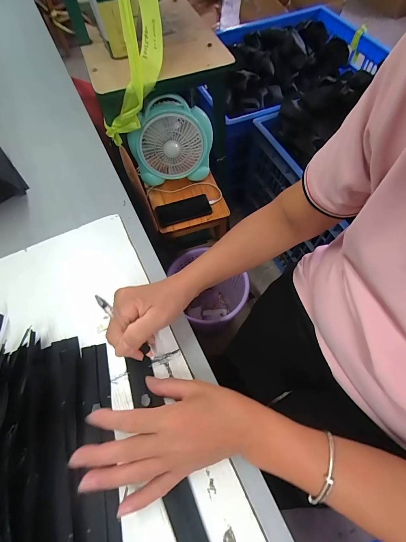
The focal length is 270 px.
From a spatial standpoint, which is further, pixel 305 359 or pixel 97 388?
pixel 305 359

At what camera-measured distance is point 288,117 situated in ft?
2.956

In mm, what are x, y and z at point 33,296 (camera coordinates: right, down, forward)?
(-237, 36, 377)

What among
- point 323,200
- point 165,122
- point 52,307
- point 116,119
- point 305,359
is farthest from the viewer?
point 165,122

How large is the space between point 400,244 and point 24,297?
1.457 ft

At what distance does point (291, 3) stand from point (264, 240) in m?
1.954

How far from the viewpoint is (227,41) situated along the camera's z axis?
1.191 meters

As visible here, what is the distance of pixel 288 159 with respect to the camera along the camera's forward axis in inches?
33.28

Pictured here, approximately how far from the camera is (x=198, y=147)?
0.800 meters

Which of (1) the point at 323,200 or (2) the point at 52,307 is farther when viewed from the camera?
(2) the point at 52,307

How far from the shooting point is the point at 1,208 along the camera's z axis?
46.8 centimetres

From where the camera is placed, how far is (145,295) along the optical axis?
30.5cm

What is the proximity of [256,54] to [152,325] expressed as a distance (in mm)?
1344

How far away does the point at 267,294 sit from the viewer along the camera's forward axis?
55.3cm

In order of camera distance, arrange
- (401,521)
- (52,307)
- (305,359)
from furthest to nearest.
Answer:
(305,359) > (52,307) > (401,521)

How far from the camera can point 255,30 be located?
1.175 m

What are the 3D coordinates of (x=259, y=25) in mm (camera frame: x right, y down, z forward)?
(246, -1073, 1184)

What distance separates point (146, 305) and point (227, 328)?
2.602ft

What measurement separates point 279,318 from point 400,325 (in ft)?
0.937

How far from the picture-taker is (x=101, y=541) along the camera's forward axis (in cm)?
26.2

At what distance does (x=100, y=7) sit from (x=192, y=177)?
43.6cm

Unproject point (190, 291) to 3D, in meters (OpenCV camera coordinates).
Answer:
(-0.016, 0.026, 0.343)

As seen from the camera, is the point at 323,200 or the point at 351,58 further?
the point at 351,58
